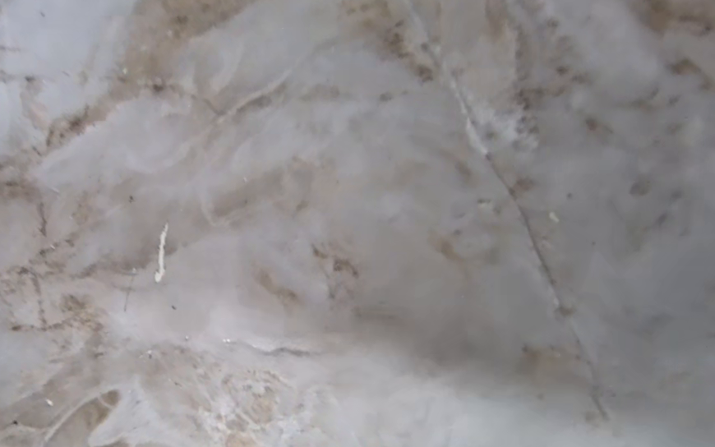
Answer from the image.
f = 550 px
Give me the depth of the spot at column 347, row 20. (Unit: centimetres) A rough figure will do. Spell it out.
eighteen centimetres
Range to the spot at column 58, row 302? (Unit: centimetres) A rough figure will do. Spell it out.
seventeen centimetres
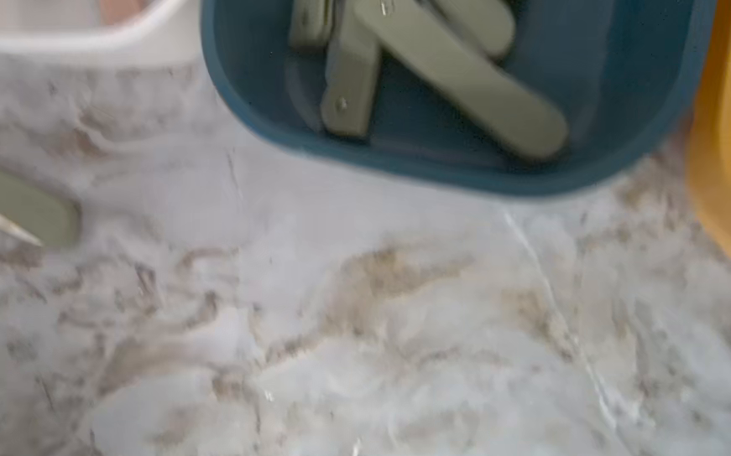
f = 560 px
Give me the depth of the spot at column 260, row 17. (Unit: centimetres) A rough figure will do. Spell it out.
twenty-three centimetres
Range to the spot at column 577, row 381? (Unit: centimetres) A rough figure will do. Spell it out.
twenty-three centimetres
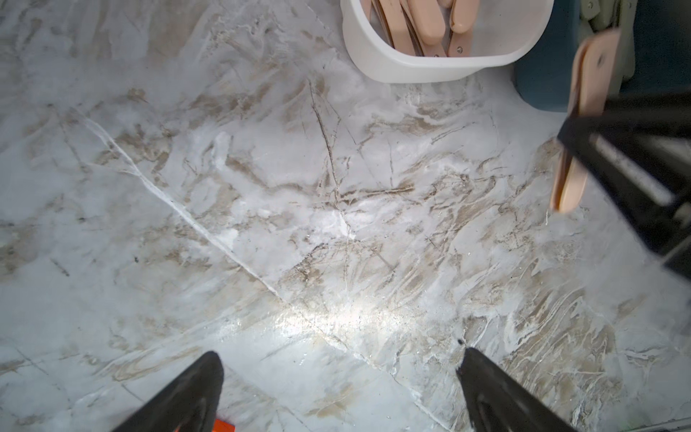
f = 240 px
Give me the depth of the spot at column 86, row 180. (Unit: centimetres) A rough figure will do. Spell it out.
nineteen centimetres
Range to the spot at column 258, row 356? (Unit: centimetres) A rough figure will do. Spell it out.
twenty-four centimetres
